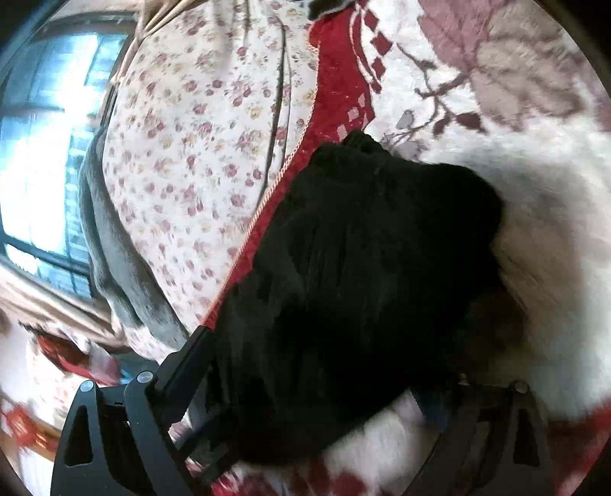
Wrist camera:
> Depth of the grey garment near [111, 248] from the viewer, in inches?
Roughly 20.8 in.
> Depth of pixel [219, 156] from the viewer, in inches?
Roughly 15.8 in.
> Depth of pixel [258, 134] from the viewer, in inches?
Roughly 14.2 in.
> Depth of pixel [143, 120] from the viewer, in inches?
Roughly 14.6 in.
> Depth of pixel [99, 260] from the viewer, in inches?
Roughly 21.7 in.
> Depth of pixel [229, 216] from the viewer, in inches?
Roughly 17.5 in.
